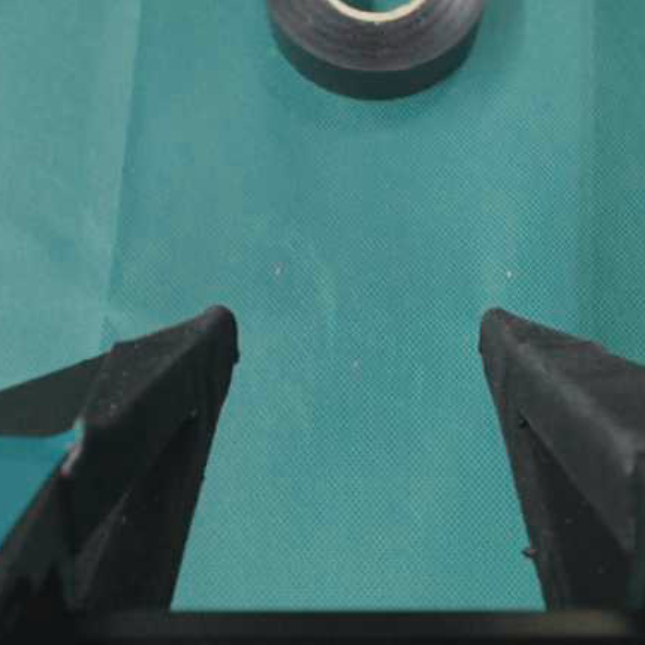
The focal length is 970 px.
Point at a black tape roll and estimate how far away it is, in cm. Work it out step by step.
Location: (364, 54)
Endpoints: (270, 12), (481, 12)
Span in the image = 481 − 270 = 211 px
Actual span ≈ 6.4 cm
Distance from the camera = focal length × actual span ÷ span in the image = 970 × 6.4 ÷ 211 = 29.4 cm
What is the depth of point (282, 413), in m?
0.28
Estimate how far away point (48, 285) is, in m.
0.29
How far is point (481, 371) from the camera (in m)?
0.28
